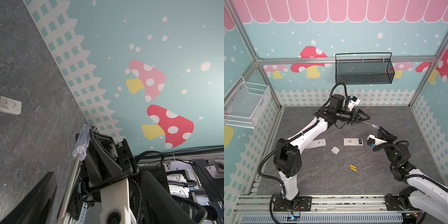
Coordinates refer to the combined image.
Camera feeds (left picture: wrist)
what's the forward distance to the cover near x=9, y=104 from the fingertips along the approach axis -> ~0.241 metres
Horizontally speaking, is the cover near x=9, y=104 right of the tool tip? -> No
